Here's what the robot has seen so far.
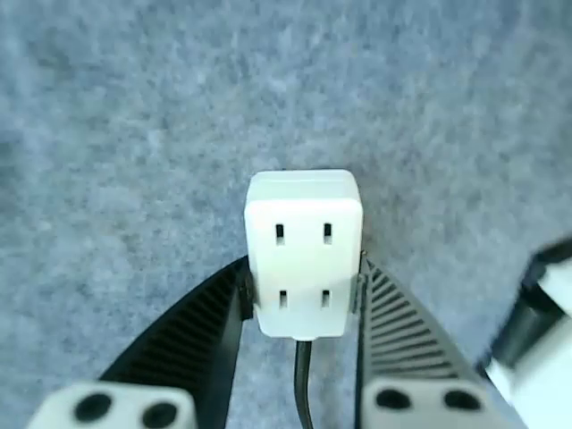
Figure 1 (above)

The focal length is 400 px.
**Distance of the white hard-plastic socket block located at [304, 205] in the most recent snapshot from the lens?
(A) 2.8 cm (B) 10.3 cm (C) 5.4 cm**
(B) 10.3 cm

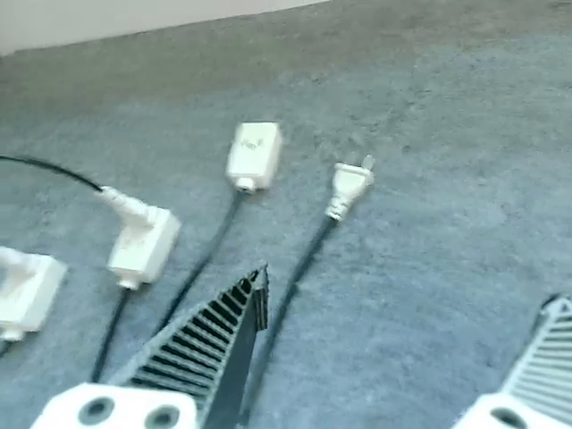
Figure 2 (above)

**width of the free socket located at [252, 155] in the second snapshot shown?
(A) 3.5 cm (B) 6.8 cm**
(A) 3.5 cm

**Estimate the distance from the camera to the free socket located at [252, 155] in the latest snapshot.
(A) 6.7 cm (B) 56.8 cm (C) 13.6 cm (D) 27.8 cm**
(D) 27.8 cm

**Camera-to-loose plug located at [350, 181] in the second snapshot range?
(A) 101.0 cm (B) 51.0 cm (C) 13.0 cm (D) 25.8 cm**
(D) 25.8 cm

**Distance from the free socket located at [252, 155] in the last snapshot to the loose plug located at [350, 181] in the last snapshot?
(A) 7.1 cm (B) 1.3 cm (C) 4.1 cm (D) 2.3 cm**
(A) 7.1 cm

